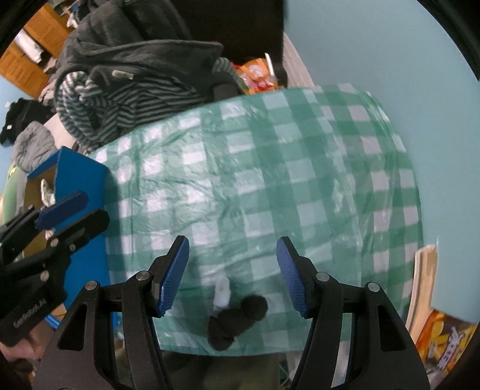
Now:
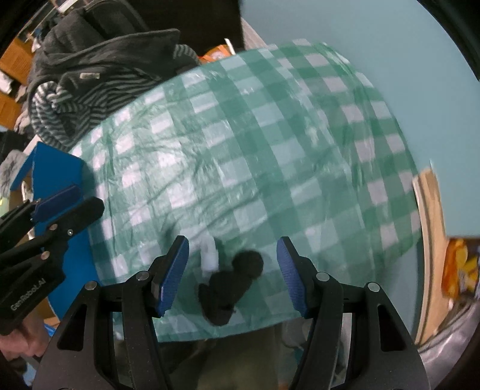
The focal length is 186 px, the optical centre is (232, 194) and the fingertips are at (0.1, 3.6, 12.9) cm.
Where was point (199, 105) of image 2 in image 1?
[235, 144]
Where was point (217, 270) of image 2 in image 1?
[227, 307]
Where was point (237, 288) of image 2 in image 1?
[240, 324]
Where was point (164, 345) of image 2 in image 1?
[163, 352]
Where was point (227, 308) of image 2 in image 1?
[228, 339]
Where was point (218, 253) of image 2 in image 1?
[230, 293]
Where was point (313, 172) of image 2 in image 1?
[330, 237]
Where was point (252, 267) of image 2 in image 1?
[258, 311]
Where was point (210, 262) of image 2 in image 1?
[222, 299]
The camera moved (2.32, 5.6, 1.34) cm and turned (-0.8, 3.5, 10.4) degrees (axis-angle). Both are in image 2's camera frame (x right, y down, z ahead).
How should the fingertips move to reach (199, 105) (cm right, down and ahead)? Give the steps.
Same point in image 1: (235, 144)
Lens distortion: too large to triangulate
Depth ≈ 24.3 cm
Right of the camera ≈ -4.7 cm
Down from the camera ≈ -12.8 cm
Offset = (right, down, depth) - fingertips = (-4.7, -12.8, 24.3) - (0.1, 3.6, 12.9) = (-4.8, -16.4, 11.4) cm
Between the fingers? no
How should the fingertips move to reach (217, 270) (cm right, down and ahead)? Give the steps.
Same point in image 1: (227, 307)
Lens distortion: too large to triangulate
Depth ≈ 19.6 cm
Right of the camera ≈ -1.7 cm
Down from the camera ≈ 8.5 cm
Offset = (right, down, depth) - fingertips = (-1.7, 8.5, 19.6) - (0.1, 3.6, 12.9) = (-1.8, 4.9, 6.7) cm
Between the fingers? no
